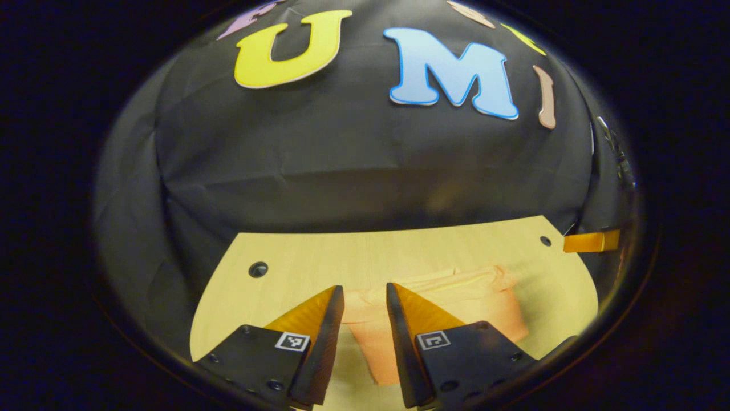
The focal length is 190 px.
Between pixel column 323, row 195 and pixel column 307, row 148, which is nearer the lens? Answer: pixel column 307, row 148
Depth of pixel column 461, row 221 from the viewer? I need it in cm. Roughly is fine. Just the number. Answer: 58
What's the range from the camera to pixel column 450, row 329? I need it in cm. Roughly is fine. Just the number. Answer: 6
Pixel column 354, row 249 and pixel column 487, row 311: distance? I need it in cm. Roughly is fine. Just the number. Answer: 38
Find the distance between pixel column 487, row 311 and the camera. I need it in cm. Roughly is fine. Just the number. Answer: 25
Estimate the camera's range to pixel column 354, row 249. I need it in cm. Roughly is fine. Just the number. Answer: 49
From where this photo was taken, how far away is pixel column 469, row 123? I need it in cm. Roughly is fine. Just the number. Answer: 41
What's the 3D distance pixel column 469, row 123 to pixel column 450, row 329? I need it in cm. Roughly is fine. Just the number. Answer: 56
